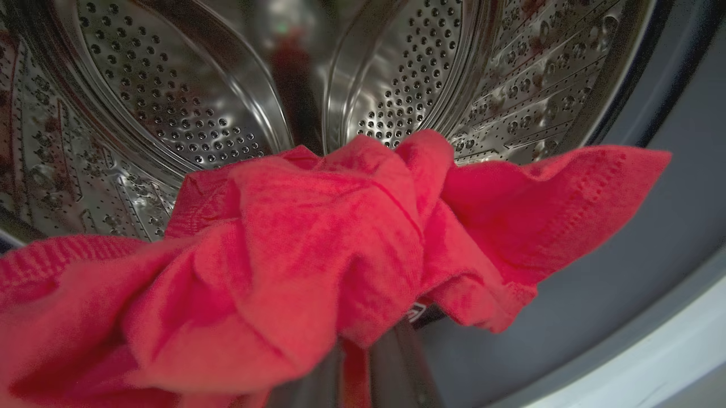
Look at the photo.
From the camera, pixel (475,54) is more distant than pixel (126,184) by 6 centimeters.
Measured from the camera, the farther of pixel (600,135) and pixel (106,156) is pixel (106,156).
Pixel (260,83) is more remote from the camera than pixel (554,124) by 8 centimeters.
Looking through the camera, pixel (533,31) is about 30 centimeters away.
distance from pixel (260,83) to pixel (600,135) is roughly 36 centimeters
